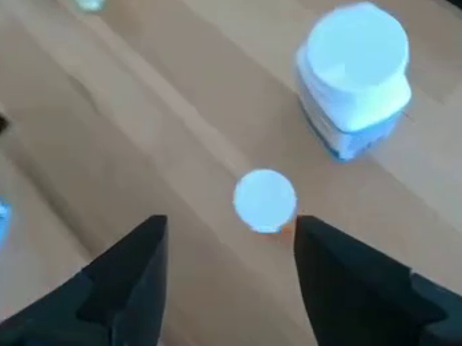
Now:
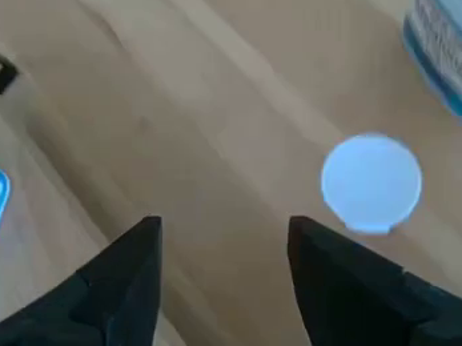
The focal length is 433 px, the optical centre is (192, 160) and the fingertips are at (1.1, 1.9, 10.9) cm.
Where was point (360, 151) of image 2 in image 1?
[254, 176]
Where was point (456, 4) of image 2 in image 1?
[312, 89]
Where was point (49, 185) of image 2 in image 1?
[44, 209]
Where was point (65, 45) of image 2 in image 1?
[49, 102]
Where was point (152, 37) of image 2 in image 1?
[117, 96]
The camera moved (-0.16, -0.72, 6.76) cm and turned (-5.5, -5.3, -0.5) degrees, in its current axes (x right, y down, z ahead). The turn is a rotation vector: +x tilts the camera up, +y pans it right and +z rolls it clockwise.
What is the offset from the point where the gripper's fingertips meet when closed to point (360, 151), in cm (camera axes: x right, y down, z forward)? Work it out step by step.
In image 1: (254, 176)
Lens distortion: small
Without the rotation = (254, 176) rotated by (5.5, 5.3, 0.5) degrees = (296, 135)
Disparity in x = 296 - 360 = -64 px
Pixels from centre = 296 - 192 = 104 px
Depth = (focal length * move right - pixels from centre * move ahead) / disparity = (433 * (-0.16) - 104 * 6.76) / (-64) = (-69.28 - 703.04) / (-64) = -772.32 / (-64) = 12.1 cm
Right of the camera = (x - centre x) * depth / focal length = (360 - 192) * 12.1 / 433 = 4.7 cm
Down from the camera = (y - centre y) * depth / focal length = (151 - 160) * 12.1 / 433 = -0.3 cm
Offset = (right, down, depth) - fingertips = (4.7, -0.3, 12.1) - (1.1, 1.9, 10.9) = (3.6, -2.2, 1.2) cm
Would the fingertips close on that exact spot? no
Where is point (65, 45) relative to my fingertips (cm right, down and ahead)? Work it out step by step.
In image 1: (49, 102)
Lens distortion: small
Without the rotation = (49, 102) rotated by (5.5, 5.3, 0.5) degrees = (91, 60)
Disparity in x = 91 - 65 = 26 px
Pixels from centre = 91 - 192 = -101 px
Depth = (focal length * move right - pixels from centre * move ahead) / disparity = (433 * (-0.16) - (-101) * 6.76) / 26 = (-69.28 - (-682.76)) / 26 = 613.48 / 26 = 23.6 cm
Right of the camera = (x - centre x) * depth / focal length = (65 - 192) * 23.6 / 433 = -6.9 cm
Down from the camera = (y - centre y) * depth / focal length = (45 - 160) * 23.6 / 433 = -6.3 cm
Offset = (right, down, depth) - fingertips = (-6.9, -6.3, 23.6) - (1.1, 1.9, 10.9) = (-8.0, -8.2, 12.7) cm
Would the fingertips close on that exact spot? no
